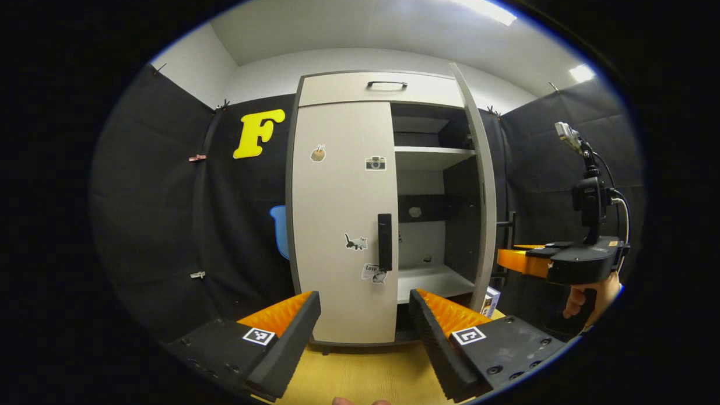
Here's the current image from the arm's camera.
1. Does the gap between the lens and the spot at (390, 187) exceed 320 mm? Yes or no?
yes
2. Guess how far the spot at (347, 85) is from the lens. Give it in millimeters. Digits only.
439
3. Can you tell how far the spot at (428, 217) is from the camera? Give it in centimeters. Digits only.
71.2
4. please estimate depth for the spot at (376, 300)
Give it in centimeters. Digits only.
41.9
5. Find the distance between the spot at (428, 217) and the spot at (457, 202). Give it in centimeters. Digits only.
15.2
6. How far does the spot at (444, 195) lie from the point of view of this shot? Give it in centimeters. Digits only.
70.9
